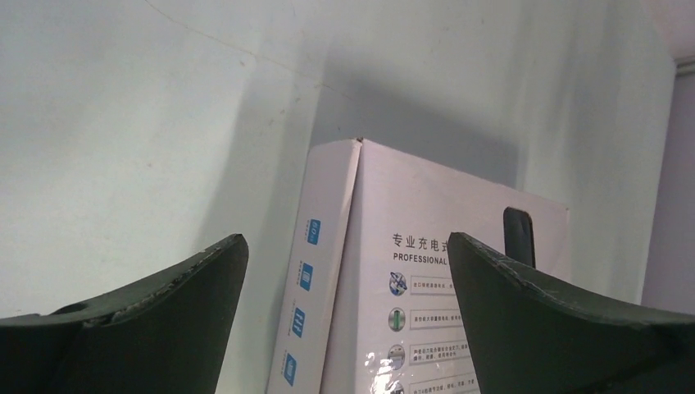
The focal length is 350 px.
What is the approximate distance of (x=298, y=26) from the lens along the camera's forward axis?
9.72 inches

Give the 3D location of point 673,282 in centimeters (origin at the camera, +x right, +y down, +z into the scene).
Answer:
(60.5, 16.0, 65.4)

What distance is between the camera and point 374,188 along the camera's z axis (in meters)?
0.208

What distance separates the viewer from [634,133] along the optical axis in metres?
0.595

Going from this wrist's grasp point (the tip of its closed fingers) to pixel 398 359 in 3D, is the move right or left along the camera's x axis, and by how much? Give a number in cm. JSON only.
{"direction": "right", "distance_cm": 2.9}

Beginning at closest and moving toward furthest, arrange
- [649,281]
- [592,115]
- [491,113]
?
1. [491,113]
2. [592,115]
3. [649,281]

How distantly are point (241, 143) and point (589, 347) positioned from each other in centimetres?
21.0

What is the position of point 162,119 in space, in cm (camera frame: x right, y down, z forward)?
(-10.8, -4.5, 20.2)

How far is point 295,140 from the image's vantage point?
0.818ft

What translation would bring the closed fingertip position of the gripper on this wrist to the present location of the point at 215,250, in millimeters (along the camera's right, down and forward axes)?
(-44, -1, -31)

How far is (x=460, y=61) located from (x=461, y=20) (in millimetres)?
40

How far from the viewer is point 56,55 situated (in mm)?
175

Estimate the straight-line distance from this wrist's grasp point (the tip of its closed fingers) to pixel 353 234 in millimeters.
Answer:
52

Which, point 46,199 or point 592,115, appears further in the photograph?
point 592,115

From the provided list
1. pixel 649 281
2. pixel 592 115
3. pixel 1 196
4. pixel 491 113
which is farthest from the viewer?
pixel 649 281

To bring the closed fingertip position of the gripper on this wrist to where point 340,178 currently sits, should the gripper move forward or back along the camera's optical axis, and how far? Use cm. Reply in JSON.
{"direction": "forward", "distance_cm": 6.1}

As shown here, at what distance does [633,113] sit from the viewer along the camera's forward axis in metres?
0.589

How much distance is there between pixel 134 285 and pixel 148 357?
22mm

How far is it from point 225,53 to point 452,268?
7.29 inches

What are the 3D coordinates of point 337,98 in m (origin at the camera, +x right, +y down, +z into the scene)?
(-0.010, -0.074, 0.266)

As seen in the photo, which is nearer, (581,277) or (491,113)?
(491,113)

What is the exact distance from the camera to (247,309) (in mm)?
236

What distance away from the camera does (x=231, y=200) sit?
0.226m

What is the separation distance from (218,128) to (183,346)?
156 mm

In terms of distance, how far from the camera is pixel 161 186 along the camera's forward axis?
204 millimetres

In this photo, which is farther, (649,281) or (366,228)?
(649,281)

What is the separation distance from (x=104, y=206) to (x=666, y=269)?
889mm
